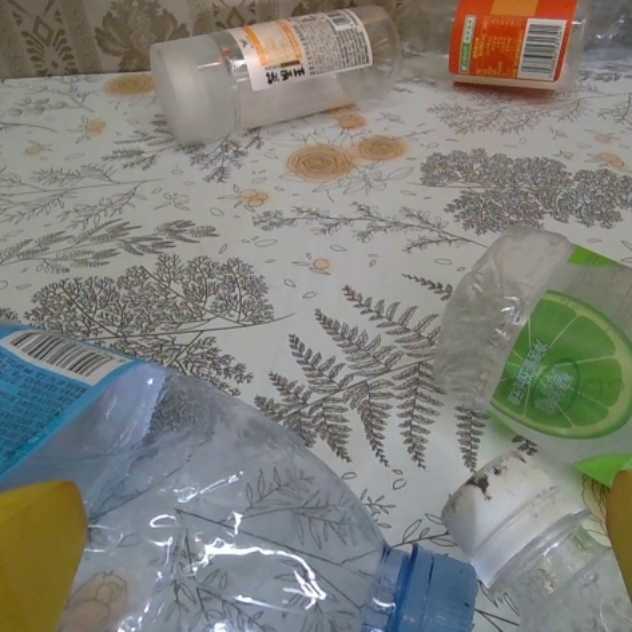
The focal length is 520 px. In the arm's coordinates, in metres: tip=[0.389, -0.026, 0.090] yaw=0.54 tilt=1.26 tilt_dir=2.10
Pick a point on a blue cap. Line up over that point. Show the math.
Blue cap: pixel (434, 592)
Where the gripper would land: (341, 625)
Offset right in the image ≈ 0.020 m
Offset up in the image ≈ -0.006 m (measured in the arm's xy plane; from this camera angle, the point appears above the landing spot)
Image right, in the arm's axes = (cos(yaw), sin(yaw)) = (cos(0.54), sin(0.54)) = (0.858, 0.514)
Image up, in the arm's axes = (-sin(yaw), cos(yaw)) = (-0.514, 0.858)
Move = offset right × image right + offset up × image up = 0.020 × (0.858, 0.514) + (-0.006) × (-0.514, 0.858) = (0.020, 0.005) m
New position = tip + move = (0.389, -0.026) + (0.020, 0.005) = (0.409, -0.021) m
Distance to move = √(0.020² + 0.005²) = 0.021 m
Lined up already (within 0.02 m)? 0.021 ≥ 0.02, so no
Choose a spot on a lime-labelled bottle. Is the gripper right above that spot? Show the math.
Lime-labelled bottle: pixel (581, 372)
Where the gripper would land: (341, 625)
Offset right in the image ≈ 0.069 m
Offset up in the image ≈ 0.049 m
Image right, in the arm's axes = (cos(yaw), sin(yaw)) = (cos(0.54), sin(0.54)) = (0.858, 0.514)
Image up, in the arm's axes = (-sin(yaw), cos(yaw)) = (-0.514, 0.858)
Move = offset right × image right + offset up × image up = 0.069 × (0.858, 0.514) + 0.049 × (-0.514, 0.858) = (0.034, 0.078) m
New position = tip + move = (0.389, -0.026) + (0.034, 0.078) = (0.423, 0.052) m
Distance to move = √(0.034² + 0.078²) = 0.085 m
Lined up (within 0.02 m)? 0.085 ≥ 0.02, so no
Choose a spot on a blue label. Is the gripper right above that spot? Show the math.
Blue label: pixel (10, 408)
Where the gripper would land: (341, 625)
Offset right in the image ≈ -0.089 m
Offset up in the image ≈ 0.040 m
Image right, in the arm's axes = (cos(yaw), sin(yaw)) = (cos(0.54), sin(0.54)) = (0.858, 0.514)
Image up, in the arm's axes = (-sin(yaw), cos(yaw)) = (-0.514, 0.858)
Move = offset right × image right + offset up × image up = -0.089 × (0.858, 0.514) + 0.040 × (-0.514, 0.858) = (-0.097, -0.011) m
New position = tip + move = (0.389, -0.026) + (-0.097, -0.011) = (0.292, -0.037) m
Distance to move = √((-0.097)² + (-0.011)²) = 0.098 m
Lined up (within 0.02 m)? 0.098 ≥ 0.02, so no
